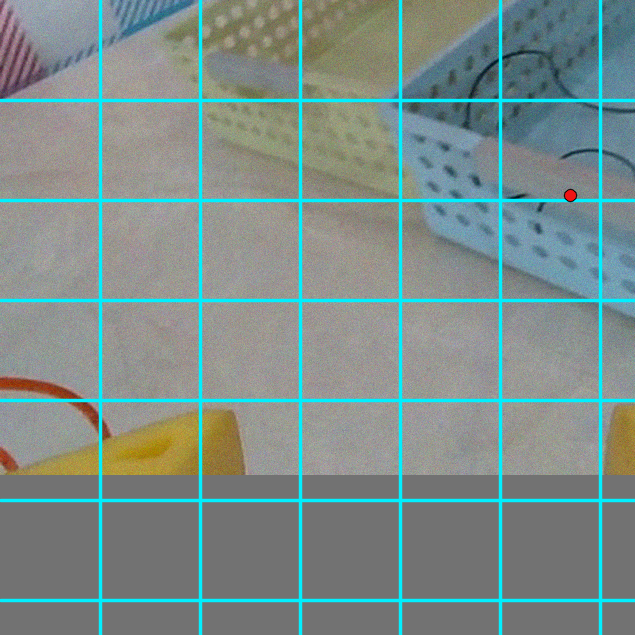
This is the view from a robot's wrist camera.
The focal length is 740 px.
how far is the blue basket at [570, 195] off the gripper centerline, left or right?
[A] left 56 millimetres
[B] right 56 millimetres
[B] right 56 millimetres
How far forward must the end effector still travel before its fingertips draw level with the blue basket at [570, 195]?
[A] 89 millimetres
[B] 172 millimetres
[B] 172 millimetres
